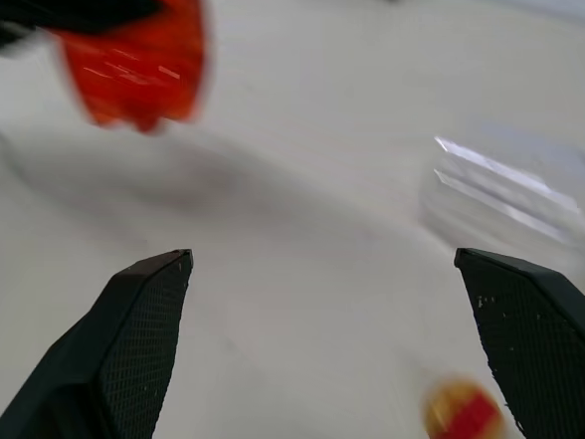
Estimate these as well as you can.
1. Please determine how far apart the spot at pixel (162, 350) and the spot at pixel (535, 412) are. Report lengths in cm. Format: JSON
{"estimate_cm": 7.2}
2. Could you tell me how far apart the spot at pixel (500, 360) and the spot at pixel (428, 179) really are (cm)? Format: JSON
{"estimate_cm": 21.7}
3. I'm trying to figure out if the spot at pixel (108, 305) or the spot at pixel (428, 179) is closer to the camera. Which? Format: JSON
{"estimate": "spot at pixel (108, 305)"}
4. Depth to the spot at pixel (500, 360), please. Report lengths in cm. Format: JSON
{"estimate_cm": 8.2}
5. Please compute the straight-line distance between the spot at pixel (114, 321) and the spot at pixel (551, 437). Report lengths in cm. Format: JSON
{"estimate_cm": 7.7}
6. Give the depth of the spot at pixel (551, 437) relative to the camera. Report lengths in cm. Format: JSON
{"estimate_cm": 6.7}
